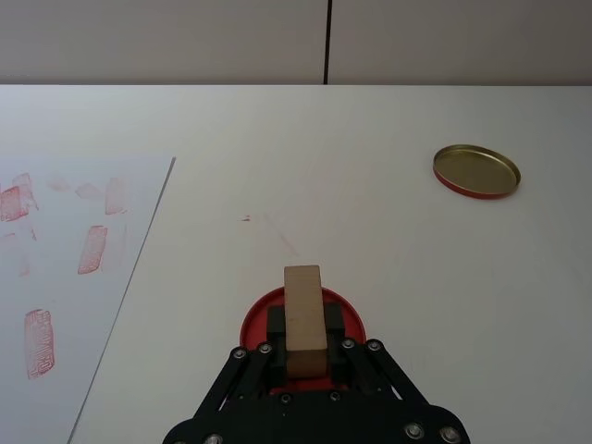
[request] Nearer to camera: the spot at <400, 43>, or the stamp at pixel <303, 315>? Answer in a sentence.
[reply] Between the spot at <400, 43> and the stamp at pixel <303, 315>, the one more in the foreground is the stamp at pixel <303, 315>.
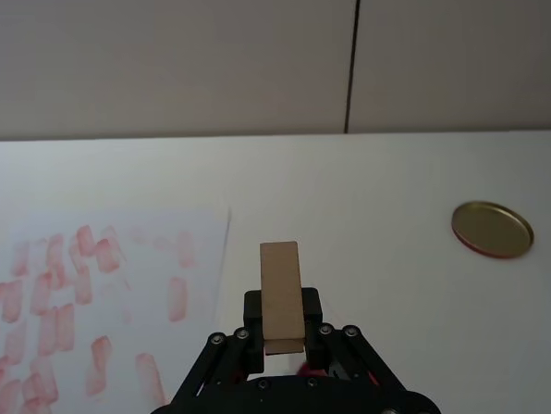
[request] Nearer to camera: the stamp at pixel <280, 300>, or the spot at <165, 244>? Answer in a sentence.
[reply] Between the stamp at pixel <280, 300> and the spot at <165, 244>, the one more in the foreground is the stamp at pixel <280, 300>.
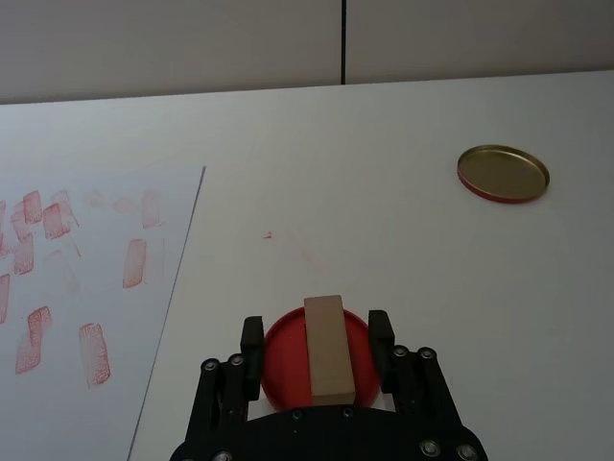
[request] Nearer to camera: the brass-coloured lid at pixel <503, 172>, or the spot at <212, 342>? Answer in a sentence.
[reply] Between the brass-coloured lid at pixel <503, 172> and the spot at <212, 342>, the one more in the foreground is the spot at <212, 342>.
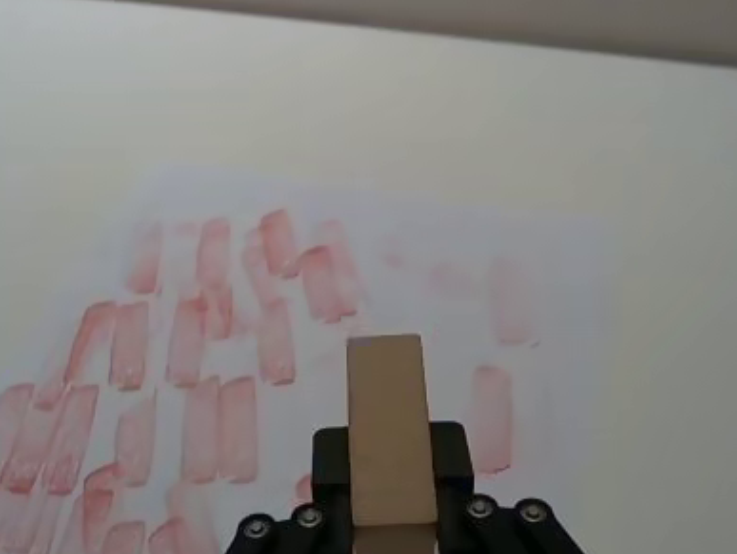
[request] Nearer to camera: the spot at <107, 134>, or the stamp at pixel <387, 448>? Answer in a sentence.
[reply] Between the spot at <107, 134> and the stamp at pixel <387, 448>, the one more in the foreground is the stamp at pixel <387, 448>.
